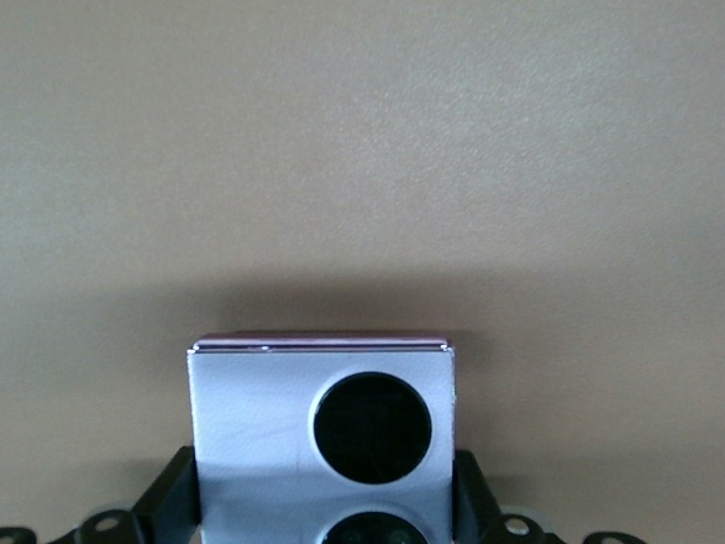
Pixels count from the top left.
[request] Depth to the small square lilac-white phone at pixel (253, 404), please. (in cm)
[reply] 13
[request] Not the pixel distance, the real one: how far is pixel (109, 221) from the small square lilac-white phone at pixel (253, 404)? (in cm)
[reply] 7
[request] How far from pixel (127, 448) is pixel (310, 349)? (in cm)
[reply] 8
[request] Quick one: depth of pixel (127, 448)? (in cm)
[reply] 15
[request] Could you tell me how far apart pixel (256, 329) and pixel (536, 80) really are? (in cm)
[reply] 11
[request] distance from camera to pixel (109, 221)? (in cm)
[reply] 15
